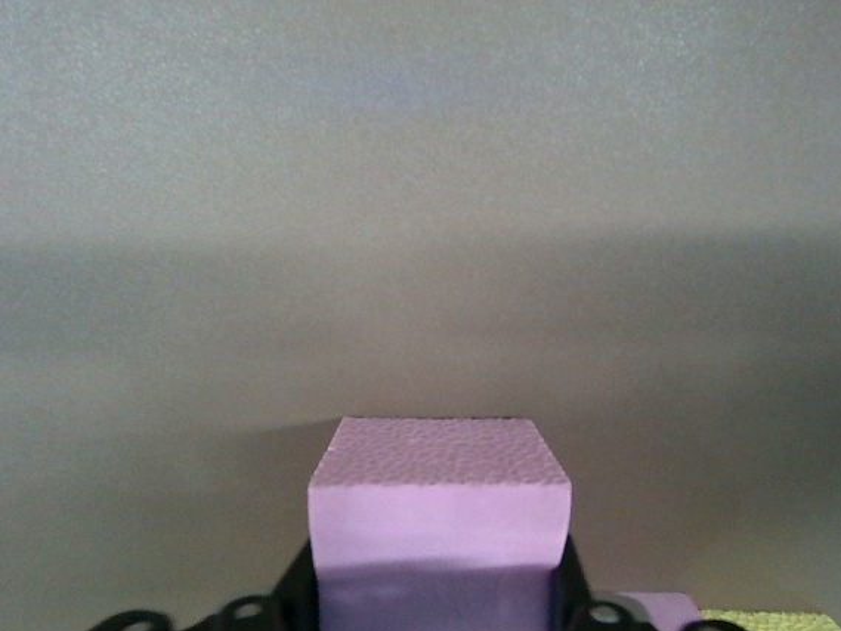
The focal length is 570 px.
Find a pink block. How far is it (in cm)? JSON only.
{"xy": [438, 516], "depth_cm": 12.8}
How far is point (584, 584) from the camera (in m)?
0.13
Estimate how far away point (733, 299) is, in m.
0.18
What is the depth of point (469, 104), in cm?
15.4
